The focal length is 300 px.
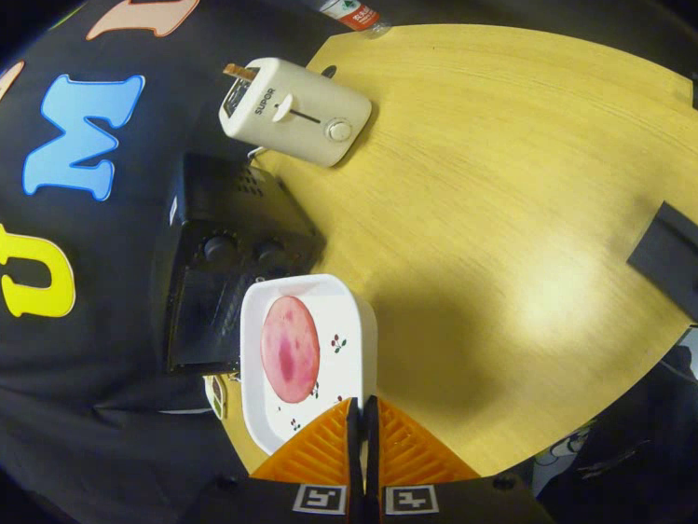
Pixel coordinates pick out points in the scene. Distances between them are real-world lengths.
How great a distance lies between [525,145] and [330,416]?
284 millimetres

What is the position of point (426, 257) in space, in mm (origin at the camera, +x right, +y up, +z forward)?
(77, 5, 293)

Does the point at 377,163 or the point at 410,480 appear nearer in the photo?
the point at 410,480

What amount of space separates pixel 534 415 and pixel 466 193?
0.24 metres

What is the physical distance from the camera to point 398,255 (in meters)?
0.32

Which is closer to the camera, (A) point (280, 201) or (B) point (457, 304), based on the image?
(B) point (457, 304)

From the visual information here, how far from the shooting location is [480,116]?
263mm

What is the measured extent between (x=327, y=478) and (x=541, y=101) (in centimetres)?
35.3

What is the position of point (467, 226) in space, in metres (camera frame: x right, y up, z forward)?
(0.109, 0.039, 0.261)

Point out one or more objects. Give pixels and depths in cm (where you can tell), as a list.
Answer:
- tabletop [513, 180]: 22.8 cm
- plate [346, 310]

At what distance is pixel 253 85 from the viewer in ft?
0.94

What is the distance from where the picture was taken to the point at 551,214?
0.20m

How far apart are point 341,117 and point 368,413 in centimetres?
37.2

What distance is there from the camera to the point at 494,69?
24.9 centimetres

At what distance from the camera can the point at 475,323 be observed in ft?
0.77

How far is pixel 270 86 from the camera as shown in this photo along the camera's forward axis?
27.9cm

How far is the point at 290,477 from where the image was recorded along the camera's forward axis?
0.236 feet

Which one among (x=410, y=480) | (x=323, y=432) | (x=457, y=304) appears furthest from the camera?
(x=457, y=304)
